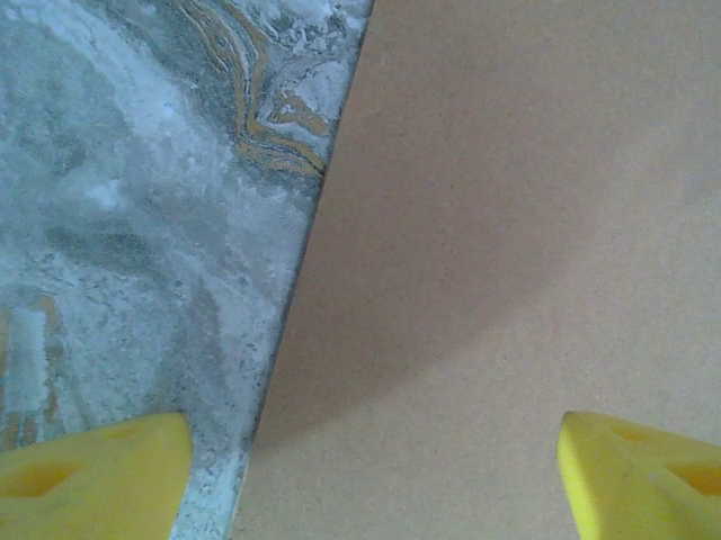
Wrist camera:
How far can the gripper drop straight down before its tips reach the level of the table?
18 mm.
